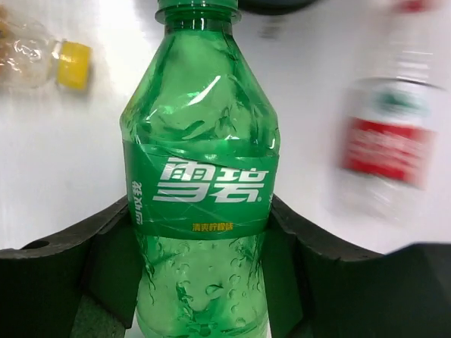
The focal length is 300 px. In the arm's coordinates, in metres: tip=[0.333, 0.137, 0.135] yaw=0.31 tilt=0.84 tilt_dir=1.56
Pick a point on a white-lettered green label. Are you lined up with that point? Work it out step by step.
White-lettered green label: at (201, 179)
Where the gripper would land if lowered vertically: (203, 192)
Error right in the picture: about -0.018 m
Error up in the picture: about 0.017 m
Picture right, in the arm's axes = (cos(yaw), sin(yaw)) = (cos(0.31), sin(0.31)) = (0.952, 0.305)
Picture up, in the arm's axes = (-sin(yaw), cos(yaw)) = (-0.305, 0.952)
Move = error right * picture right + error up * picture up = -0.018 * (0.952, 0.305) + 0.017 * (-0.305, 0.952) = (-0.022, 0.011) m
Target = tip + move = (0.333, 0.137) + (-0.022, 0.011) = (0.311, 0.148) m
Length of the move = sqrt((-0.022)^2 + 0.011^2) = 0.025 m
Lined up (within 0.02 m)? 0.025 >= 0.02, so no
